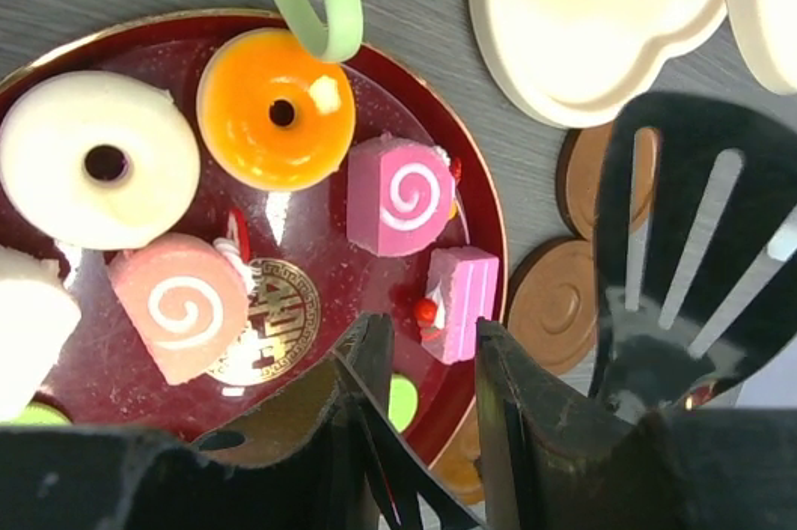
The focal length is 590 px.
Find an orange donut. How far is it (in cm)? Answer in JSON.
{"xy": [273, 106], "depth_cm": 26.1}
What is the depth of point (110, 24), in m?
0.239
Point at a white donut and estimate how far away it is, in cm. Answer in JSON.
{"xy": [76, 113], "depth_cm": 21.3}
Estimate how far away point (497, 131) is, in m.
0.370
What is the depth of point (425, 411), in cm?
39.3
